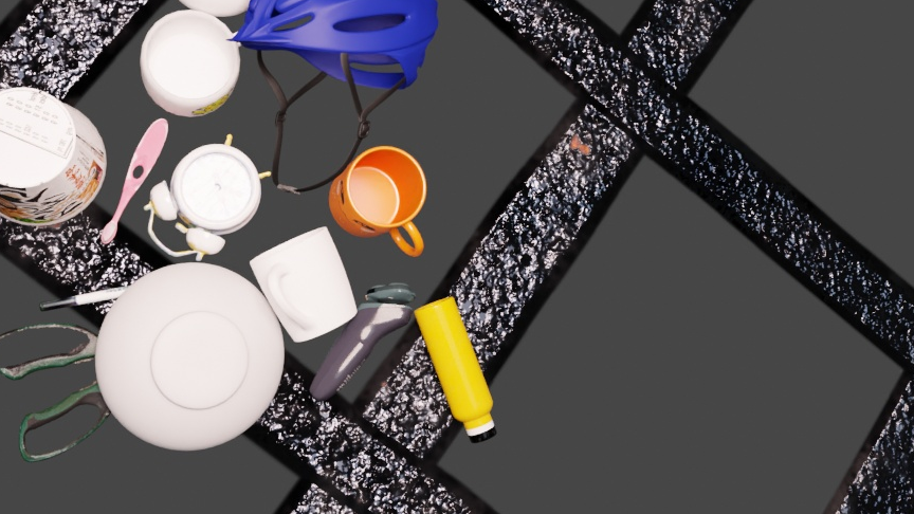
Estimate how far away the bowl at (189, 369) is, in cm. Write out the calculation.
Edge pixels: (93, 357), (284, 357)
True size across the line of sight ≈ 17.6 cm
Size in pixels = 284 − 93 = 191 px
Focal length ≈ 970 px
Distance = focal length × true size ÷ size in pixels = 970 × 17.6 ÷ 191 = 89.4 cm
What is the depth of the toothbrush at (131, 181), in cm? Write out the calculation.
Edge pixels: (164, 118), (102, 243)
True size across the line of sight ≈ 13.6 cm
Size in pixels = √((164 − 102)² + (243 − 118)²) = 140 px
Distance = focal length × true size ÷ size in pixels = 970 × 13.6 ÷ 140 = 94.2 cm
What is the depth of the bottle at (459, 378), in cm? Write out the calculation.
Edge pixels: (432, 302), (484, 440)
True size across the line of sight ≈ 14.8 cm
Size in pixels = √((484 − 432)² + (440 − 302)²) = 147 px
Distance = focal length × true size ÷ size in pixels = 970 × 14.8 ÷ 147 = 97.7 cm
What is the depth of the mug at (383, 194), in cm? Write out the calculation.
Edge pixels: (403, 149), (403, 253)
True size across the line of sight ≈ 10.1 cm
Size in pixels = 253 − 149 = 104 px
Distance = focal length × true size ÷ size in pixels = 970 × 10.1 ÷ 104 = 94.2 cm
